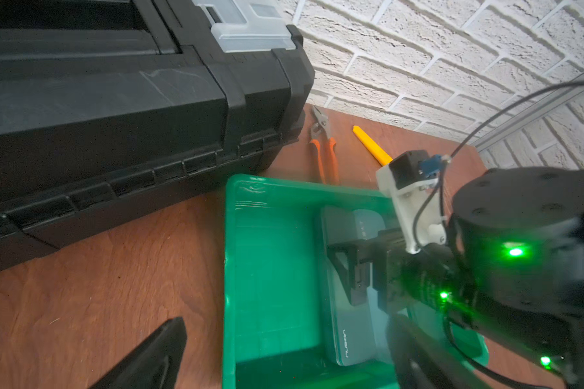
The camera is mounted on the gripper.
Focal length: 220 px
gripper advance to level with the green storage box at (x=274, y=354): 9.3 cm
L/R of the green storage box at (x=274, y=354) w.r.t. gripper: Left
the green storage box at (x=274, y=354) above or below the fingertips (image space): Below
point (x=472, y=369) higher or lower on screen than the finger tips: Lower
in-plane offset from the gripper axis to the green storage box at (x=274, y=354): Left: 1.6 cm and down: 18.5 cm
